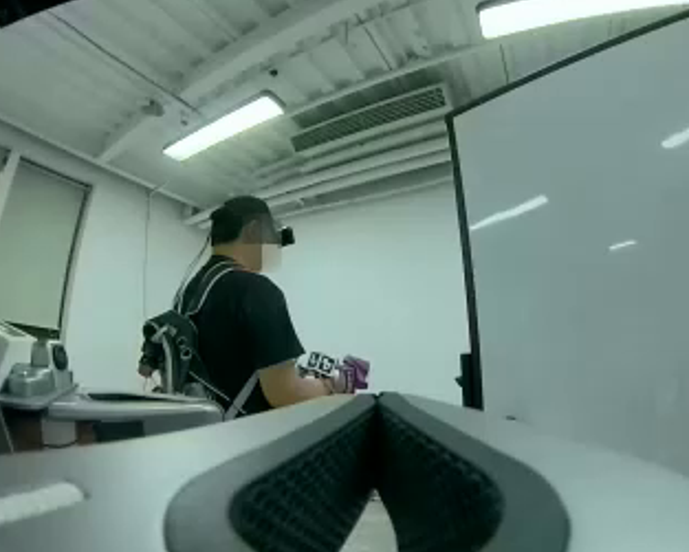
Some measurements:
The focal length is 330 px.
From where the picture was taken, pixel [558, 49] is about 58.3 in away.
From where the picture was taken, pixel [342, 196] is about 124.7 in away.
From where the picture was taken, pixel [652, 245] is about 15.9 in away.
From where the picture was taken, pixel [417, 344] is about 106.1 in away.
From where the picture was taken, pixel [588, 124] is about 19.2 in away.
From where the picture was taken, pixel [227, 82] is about 79.6 in away.
